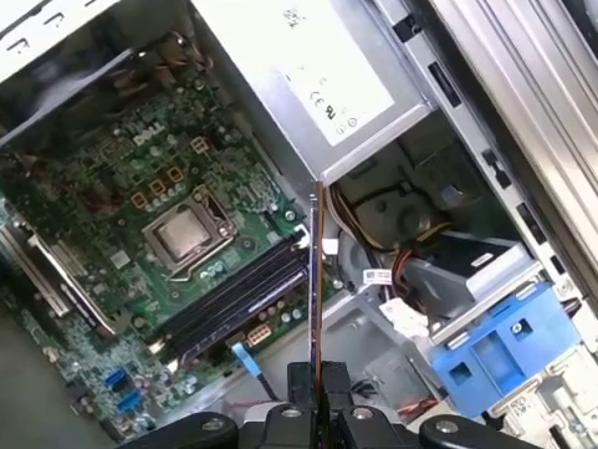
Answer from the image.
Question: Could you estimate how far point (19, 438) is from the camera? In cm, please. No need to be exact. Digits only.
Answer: 31

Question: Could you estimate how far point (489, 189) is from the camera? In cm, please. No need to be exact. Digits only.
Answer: 29

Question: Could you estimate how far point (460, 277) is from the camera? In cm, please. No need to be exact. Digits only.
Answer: 30

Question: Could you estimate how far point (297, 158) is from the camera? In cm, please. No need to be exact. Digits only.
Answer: 28

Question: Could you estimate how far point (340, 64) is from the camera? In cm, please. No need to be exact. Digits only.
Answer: 27

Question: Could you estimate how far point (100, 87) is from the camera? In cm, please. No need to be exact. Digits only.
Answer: 28

